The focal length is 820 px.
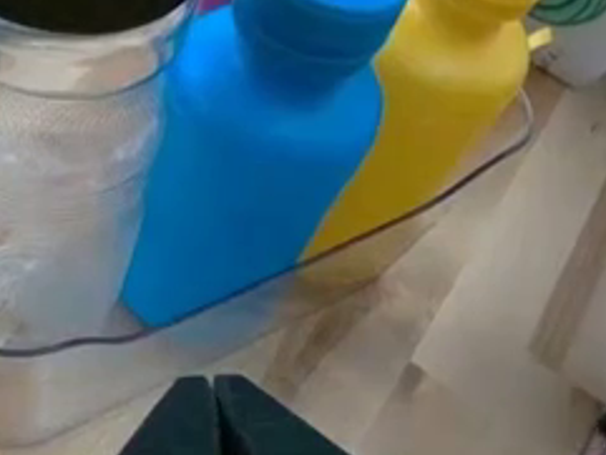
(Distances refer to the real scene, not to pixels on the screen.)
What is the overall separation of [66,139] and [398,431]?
0.221 meters

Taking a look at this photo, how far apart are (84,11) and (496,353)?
11.57 inches

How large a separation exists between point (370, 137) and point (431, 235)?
0.174 m

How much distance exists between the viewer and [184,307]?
32.5cm

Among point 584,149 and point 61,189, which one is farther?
point 584,149

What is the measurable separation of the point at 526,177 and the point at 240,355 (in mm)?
215

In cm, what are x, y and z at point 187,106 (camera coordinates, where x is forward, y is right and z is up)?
(25.6, -3.7, 3.8)

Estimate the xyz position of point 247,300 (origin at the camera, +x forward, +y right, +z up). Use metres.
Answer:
(0.300, -0.021, -0.027)

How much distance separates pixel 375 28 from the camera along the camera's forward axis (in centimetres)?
23.2

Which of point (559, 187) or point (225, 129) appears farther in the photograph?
point (559, 187)

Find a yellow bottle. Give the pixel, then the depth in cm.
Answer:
(448, 43), 29.1 cm

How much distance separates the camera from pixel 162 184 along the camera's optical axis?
28.0 centimetres

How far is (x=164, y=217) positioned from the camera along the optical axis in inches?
11.38

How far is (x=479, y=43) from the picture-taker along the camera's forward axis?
295 mm

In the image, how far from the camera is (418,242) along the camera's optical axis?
1.421 feet

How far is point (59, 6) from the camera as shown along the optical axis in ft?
0.552

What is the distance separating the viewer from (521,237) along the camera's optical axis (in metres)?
0.460

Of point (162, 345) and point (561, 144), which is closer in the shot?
point (162, 345)

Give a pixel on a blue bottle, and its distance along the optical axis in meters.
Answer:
(272,106), 0.251 meters
